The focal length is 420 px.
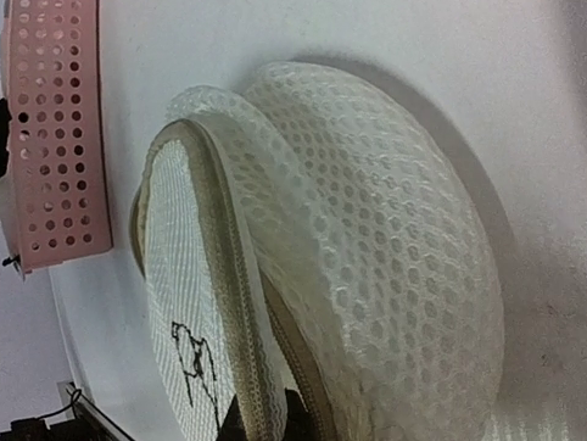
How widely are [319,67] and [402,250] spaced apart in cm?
6.3

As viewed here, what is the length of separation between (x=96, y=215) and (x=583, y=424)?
0.346 metres

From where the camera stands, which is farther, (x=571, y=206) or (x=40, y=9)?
(x=40, y=9)

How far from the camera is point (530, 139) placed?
0.284 ft

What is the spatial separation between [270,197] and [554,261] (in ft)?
0.227

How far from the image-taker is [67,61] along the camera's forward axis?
0.983 ft

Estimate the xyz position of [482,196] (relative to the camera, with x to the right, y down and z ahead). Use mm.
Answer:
(48, -6, 99)

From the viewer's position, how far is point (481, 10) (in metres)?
0.089

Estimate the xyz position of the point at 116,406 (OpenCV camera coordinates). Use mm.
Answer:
(-208, 226, 437)

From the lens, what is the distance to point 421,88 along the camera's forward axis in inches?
4.20

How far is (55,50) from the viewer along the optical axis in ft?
0.961

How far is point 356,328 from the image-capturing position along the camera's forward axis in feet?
0.271

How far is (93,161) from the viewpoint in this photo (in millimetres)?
322

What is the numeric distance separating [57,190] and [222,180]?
27.7 centimetres

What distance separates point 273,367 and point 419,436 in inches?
1.42

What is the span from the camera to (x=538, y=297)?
90 millimetres

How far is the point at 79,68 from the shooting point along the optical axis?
30.9cm

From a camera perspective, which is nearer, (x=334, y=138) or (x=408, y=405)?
(x=408, y=405)

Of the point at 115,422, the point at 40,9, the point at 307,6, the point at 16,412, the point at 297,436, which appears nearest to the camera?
the point at 297,436

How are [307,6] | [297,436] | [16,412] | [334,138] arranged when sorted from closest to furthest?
[297,436], [334,138], [307,6], [16,412]

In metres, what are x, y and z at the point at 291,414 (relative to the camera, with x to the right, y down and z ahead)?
(0.000, 0.039, 0.077)

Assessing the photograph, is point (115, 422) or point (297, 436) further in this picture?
point (115, 422)

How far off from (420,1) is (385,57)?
2.0 cm
